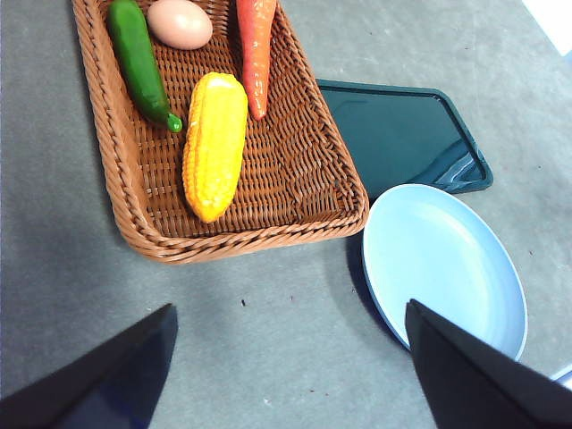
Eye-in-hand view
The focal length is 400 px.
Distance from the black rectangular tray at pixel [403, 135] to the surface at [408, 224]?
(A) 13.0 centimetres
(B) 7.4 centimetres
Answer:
(A)
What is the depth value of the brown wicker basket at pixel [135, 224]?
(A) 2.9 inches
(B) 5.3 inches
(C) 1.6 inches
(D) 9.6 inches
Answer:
(D)
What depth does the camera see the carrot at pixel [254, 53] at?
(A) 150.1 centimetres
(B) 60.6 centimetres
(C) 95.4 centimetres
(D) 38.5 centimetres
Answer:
(D)
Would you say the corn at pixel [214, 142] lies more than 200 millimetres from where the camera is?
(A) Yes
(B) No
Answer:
(A)
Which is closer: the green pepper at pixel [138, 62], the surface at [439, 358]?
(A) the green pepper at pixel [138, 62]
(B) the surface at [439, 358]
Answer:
(B)
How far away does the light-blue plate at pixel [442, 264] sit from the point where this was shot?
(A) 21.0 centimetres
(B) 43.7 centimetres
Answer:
(B)
